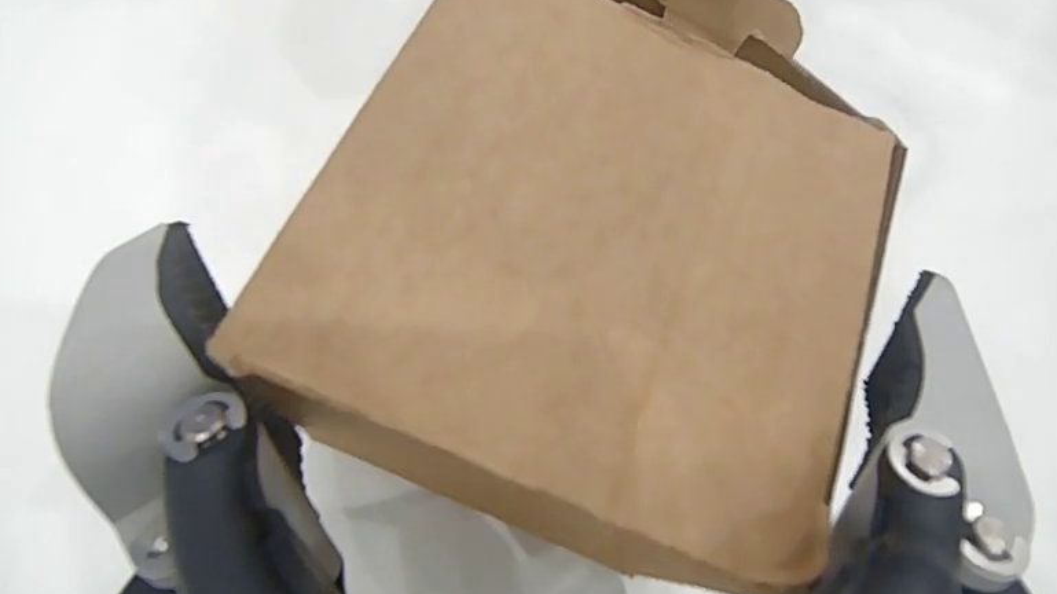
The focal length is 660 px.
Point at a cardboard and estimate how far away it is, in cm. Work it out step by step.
Location: (576, 278)
Endpoints: (351, 126), (858, 349)
Apparent size = sqrt((858 - 351)**2 + (349 - 126)**2) = 554 px
Actual size ~ 7.8 cm
Depth = focal length * actual size / apparent size = 660 * 7.8 / 554 = 9.3 cm
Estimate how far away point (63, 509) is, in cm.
13.1
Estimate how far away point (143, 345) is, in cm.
8.4
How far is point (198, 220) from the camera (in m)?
0.160
